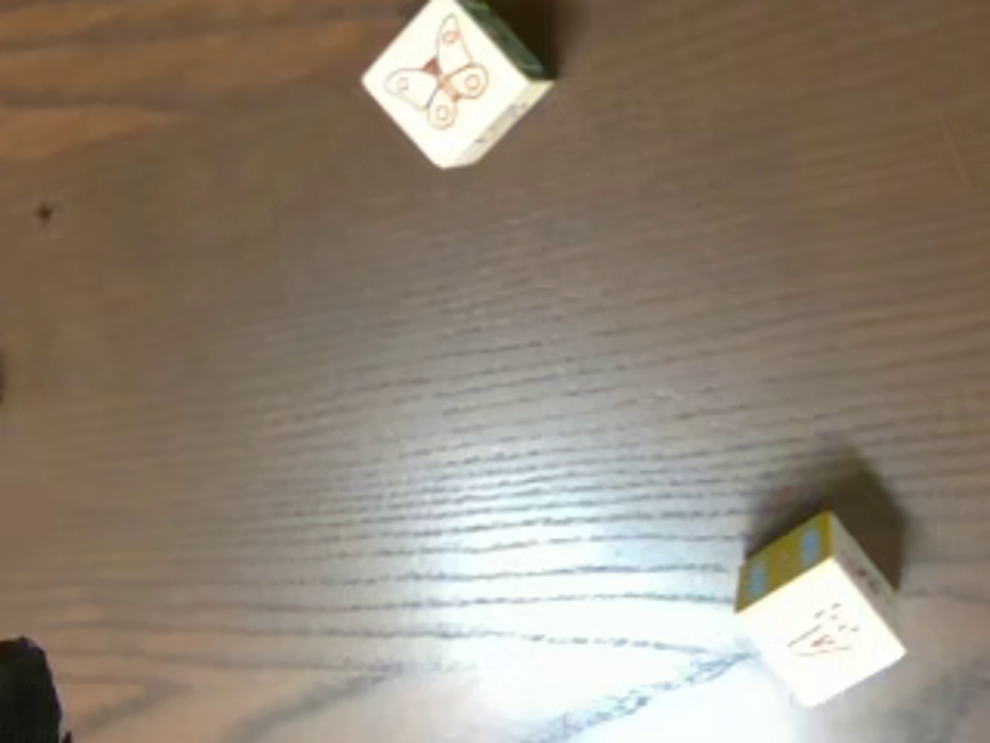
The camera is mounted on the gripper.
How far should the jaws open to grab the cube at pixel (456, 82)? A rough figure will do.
About 0.03 m, judging by the image.

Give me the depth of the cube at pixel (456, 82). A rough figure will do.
It's 0.23 m away.

